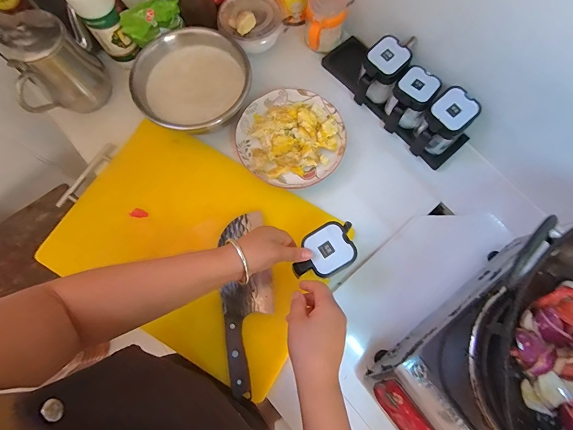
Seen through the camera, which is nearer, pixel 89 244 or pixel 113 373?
pixel 113 373

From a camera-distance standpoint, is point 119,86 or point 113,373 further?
point 119,86

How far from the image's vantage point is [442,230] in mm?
578

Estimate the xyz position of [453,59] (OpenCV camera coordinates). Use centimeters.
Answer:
(32.1, -29.8, 59.6)

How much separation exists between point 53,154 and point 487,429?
1288mm

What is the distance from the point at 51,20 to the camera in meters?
0.595

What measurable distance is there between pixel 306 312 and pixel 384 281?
21.7cm

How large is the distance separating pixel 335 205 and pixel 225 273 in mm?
265

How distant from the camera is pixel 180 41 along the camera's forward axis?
0.629 meters

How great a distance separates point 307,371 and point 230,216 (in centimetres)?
32.6

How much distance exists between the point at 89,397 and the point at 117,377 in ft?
0.078

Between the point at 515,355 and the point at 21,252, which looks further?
the point at 21,252

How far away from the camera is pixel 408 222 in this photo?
58.7 cm

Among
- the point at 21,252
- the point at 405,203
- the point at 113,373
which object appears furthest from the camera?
the point at 21,252

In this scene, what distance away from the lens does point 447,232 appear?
1.886 feet

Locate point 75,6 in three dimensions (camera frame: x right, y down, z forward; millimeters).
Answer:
(-365, -362, 585)

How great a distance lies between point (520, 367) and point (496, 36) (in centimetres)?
56.9

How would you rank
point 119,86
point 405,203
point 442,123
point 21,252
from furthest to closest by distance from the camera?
point 21,252
point 119,86
point 405,203
point 442,123

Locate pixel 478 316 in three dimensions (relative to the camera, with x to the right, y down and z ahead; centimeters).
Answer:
(27.3, 14.4, 43.7)

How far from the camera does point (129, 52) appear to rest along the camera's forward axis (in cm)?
66.4

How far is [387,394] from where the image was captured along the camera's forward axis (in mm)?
456

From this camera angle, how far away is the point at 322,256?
0.478m

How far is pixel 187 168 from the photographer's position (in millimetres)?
625
